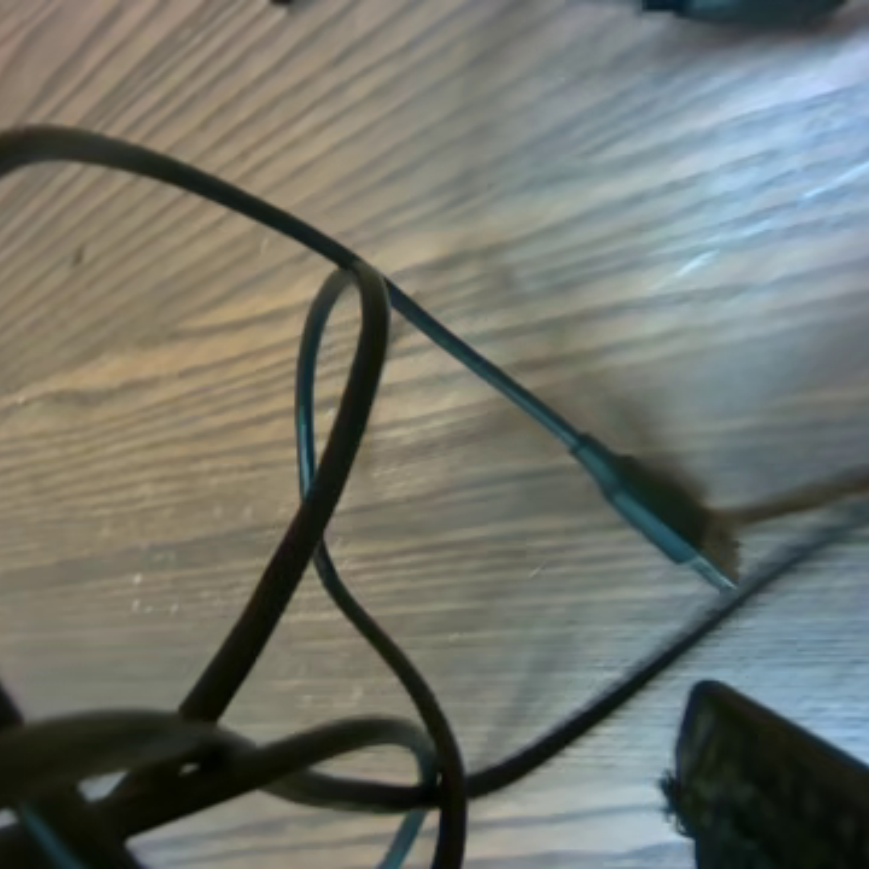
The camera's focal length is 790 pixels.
Q: Give me the width of the small plug at x=648, y=496, please. In centimetres, please.
A: 1.5 centimetres.
Q: How long is the small plug at x=648, y=496 physically in centimetres?
A: 4.9 centimetres.
